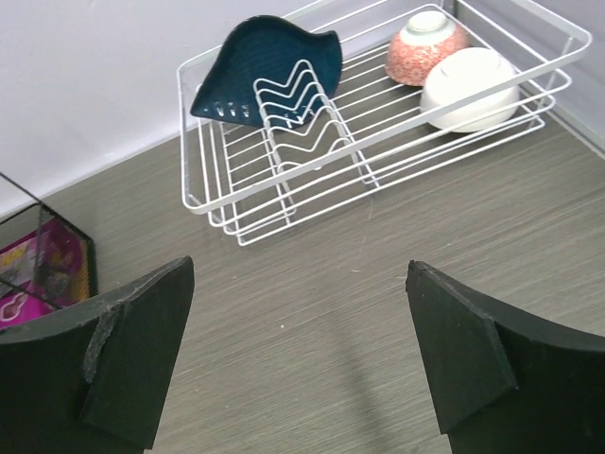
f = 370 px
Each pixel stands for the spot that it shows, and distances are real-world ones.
The distance of the spot at (25, 284) from the spot at (530, 275) is about 53 centimetres.
The camera sees the spot at (530, 275) at a depth of 33 centimetres.
From the viewpoint of this photo, the spot at (67, 171) is 66 centimetres away.
The camera depth at the spot at (182, 147) is 42 centimetres.
The camera sees the spot at (196, 289) at a depth of 44 centimetres.
When the spot at (79, 354) and the spot at (143, 266) are compared by distance to the camera, the closer is the spot at (79, 354).
